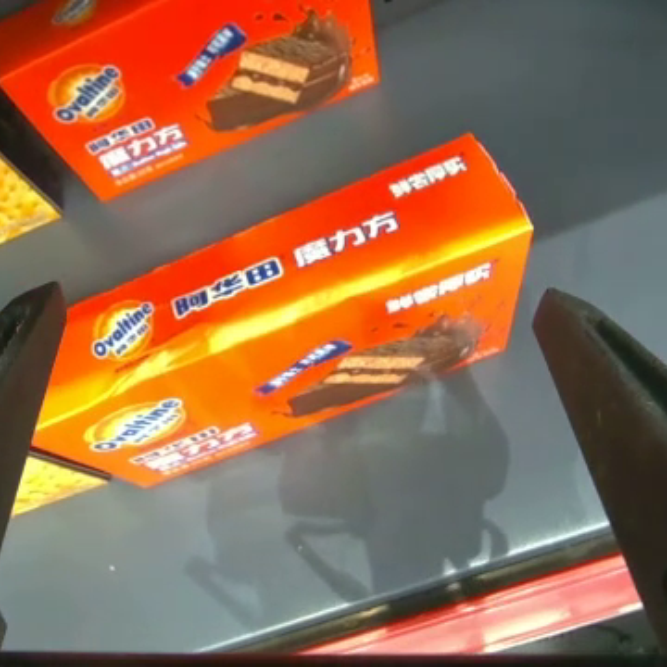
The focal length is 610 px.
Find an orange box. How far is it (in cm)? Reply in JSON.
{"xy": [147, 82], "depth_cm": 30.2}
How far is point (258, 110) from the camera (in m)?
0.336
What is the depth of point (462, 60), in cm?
33.0
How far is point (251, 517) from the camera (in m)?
0.270
